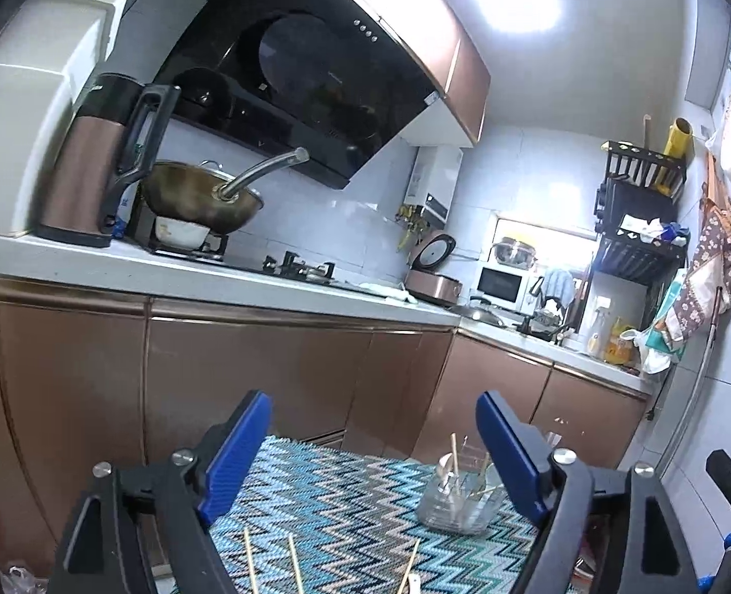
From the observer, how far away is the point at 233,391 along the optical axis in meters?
0.522

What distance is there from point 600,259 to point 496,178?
0.887 metres

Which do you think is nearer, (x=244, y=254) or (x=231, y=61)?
(x=231, y=61)

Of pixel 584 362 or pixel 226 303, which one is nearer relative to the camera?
pixel 226 303

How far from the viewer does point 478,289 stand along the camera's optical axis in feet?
5.808

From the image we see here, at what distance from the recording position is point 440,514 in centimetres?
44.1

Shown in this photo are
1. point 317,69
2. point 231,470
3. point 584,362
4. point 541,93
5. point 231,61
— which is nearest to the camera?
point 231,470

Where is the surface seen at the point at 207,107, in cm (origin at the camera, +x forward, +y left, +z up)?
(71.5, 47.5, 57.2)

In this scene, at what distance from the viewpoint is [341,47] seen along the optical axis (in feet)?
2.299

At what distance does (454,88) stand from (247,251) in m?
1.088

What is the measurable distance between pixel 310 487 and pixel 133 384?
1.168 ft

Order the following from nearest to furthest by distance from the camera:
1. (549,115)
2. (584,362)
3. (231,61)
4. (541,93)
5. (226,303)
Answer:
(226,303)
(231,61)
(584,362)
(541,93)
(549,115)

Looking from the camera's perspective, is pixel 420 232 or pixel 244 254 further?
pixel 420 232

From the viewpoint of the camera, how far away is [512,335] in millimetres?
1137

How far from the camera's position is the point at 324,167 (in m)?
1.142

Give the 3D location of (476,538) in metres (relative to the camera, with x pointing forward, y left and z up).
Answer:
(0.413, -0.199, -0.438)

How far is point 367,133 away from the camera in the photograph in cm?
106.3

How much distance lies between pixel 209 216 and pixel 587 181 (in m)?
1.957

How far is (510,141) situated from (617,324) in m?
1.343

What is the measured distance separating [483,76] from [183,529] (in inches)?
72.95

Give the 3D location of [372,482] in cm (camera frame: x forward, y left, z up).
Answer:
(54.7, -1.2, -37.4)

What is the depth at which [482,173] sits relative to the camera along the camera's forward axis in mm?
1849

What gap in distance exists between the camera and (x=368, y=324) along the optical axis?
794mm
